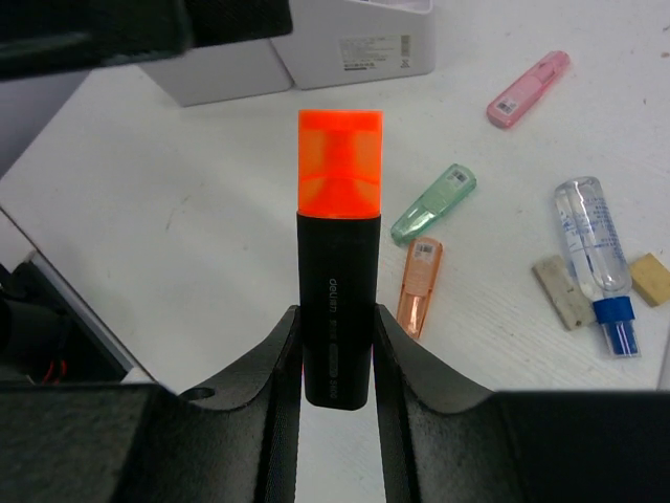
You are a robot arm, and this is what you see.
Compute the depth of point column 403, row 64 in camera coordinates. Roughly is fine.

Approximately 38 cm.

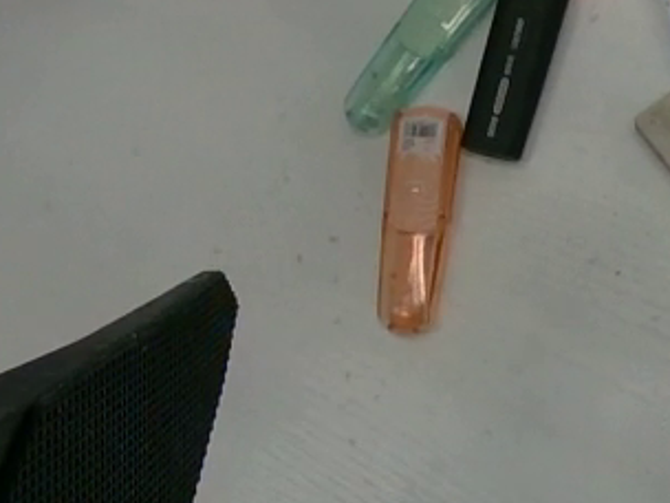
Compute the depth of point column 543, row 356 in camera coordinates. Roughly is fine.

Approximately 30 cm.

